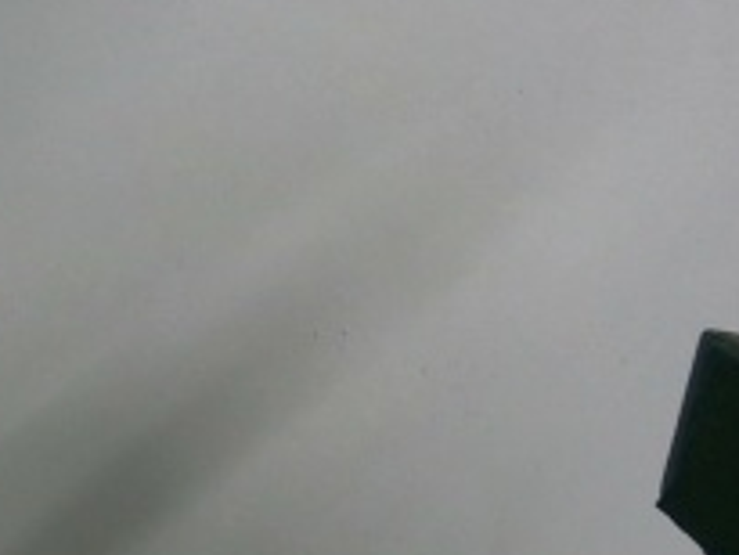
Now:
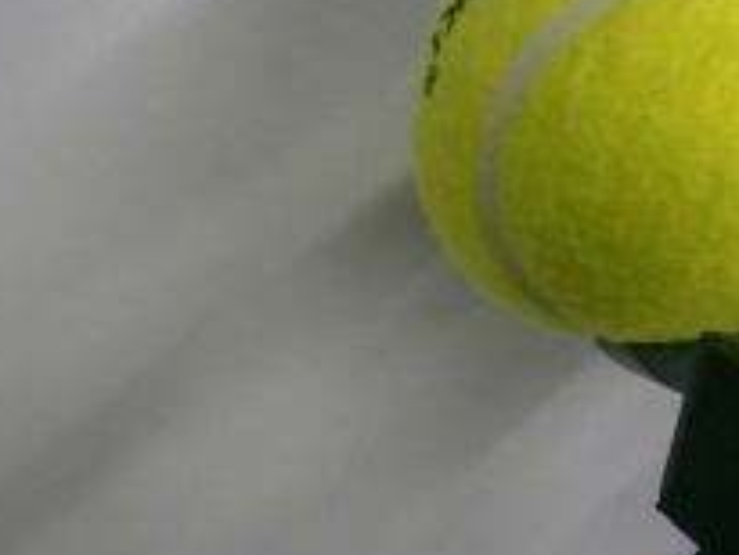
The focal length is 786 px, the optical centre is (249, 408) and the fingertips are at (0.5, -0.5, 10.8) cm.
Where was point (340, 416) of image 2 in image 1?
[376, 444]
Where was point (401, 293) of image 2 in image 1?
[437, 308]
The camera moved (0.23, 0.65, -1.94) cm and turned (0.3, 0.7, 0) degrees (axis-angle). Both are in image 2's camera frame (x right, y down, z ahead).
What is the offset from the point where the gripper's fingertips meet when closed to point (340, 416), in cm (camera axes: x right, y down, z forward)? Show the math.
In image 1: (376, 444)
Lens distortion: small
Corrected for the turn = (376, 444) rotated by (-0.3, -0.7, 0) degrees = (366, 448)
Parallax in y = 448 - 416 = 32 px
Pixels from centre = 448 - 408 = 40 px
Depth = (focal length × move down - pixels from centre × move ahead) / parallax = (786 × 0.65 - 40 × (-1.94)) / 32 = (510.9 - (-77.6)) / 32 = 588.5 / 32 = 18.4 cm
Right of the camera = (x - centre x) × depth / focal length = (340 - 249) × 18.4 / 786 = 2.1 cm
Down from the camera = (y - centre y) × depth / focal length = (416 - 408) × 18.4 / 786 = 0.2 cm
Offset = (right, down, depth) - fingertips = (2.1, 0.2, 18.4) - (0.5, -0.5, 10.8) = (1.6, 0.7, 7.6) cm
Is that point where the fingertips would close? no
